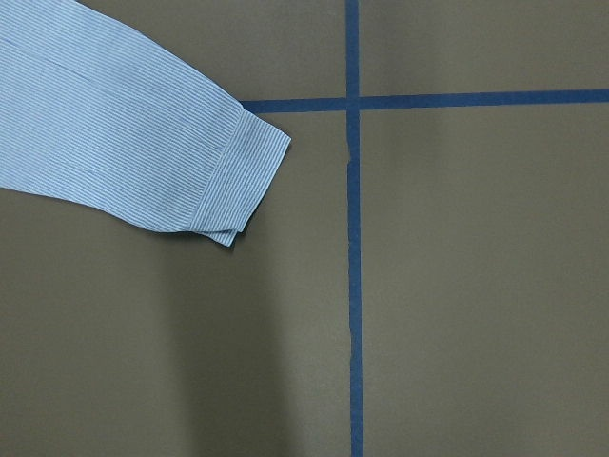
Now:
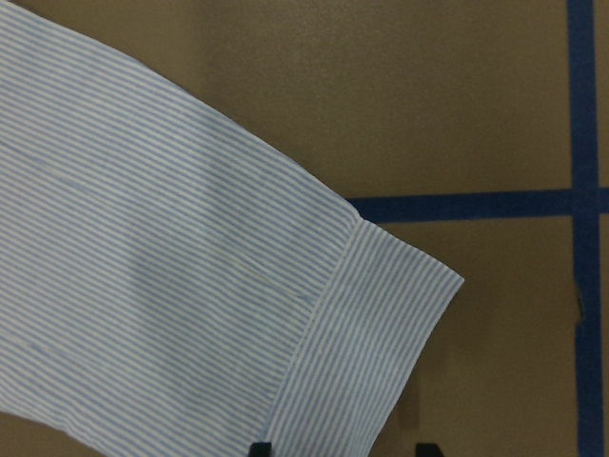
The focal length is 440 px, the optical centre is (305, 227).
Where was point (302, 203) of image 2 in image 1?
[217, 101]
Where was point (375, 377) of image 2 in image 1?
[250, 185]
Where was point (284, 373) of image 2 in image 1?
[207, 181]
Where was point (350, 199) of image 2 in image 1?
[240, 100]
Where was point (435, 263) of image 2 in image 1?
[278, 131]
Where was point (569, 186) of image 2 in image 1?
[344, 95]
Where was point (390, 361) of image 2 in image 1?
[258, 178]
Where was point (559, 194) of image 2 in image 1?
[340, 99]
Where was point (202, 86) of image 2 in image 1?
[169, 43]
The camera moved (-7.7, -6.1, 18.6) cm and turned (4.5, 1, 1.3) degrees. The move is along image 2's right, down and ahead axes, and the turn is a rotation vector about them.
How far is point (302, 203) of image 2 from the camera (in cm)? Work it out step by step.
In image 1: (217, 101)
Lens distortion: small
Without the rotation = (217, 101) rotated by (-4.5, -1, -1.3) degrees = (208, 139)
Parallax in x = 208 − 302 = -94 px
Pixels from centre = 208 − 305 = -97 px
Depth = (focal length × move right − pixels from centre × move ahead) ÷ parallax = (440 × (-7.7) − (-97) × 18.6) ÷ (-94) = (-3388 − (-1804.2)) ÷ (-94) = -1583.8 ÷ (-94) = 16.8 cm
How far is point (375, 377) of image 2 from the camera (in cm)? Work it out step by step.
In image 1: (250, 185)
Lens distortion: small
Without the rotation = (250, 185) rotated by (-4.5, -1, -1.3) degrees = (242, 221)
Parallax in y = 221 − 377 = -156 px
Pixels from centre = 221 − 227 = -6 px
Depth = (focal length × move down − pixels from centre × move ahead) ÷ parallax = (440 × (-6.1) − (-6) × 18.6) ÷ (-156) = (-2684 − (-111.6)) ÷ (-156) = -2572.4 ÷ (-156) = 16.5 cm
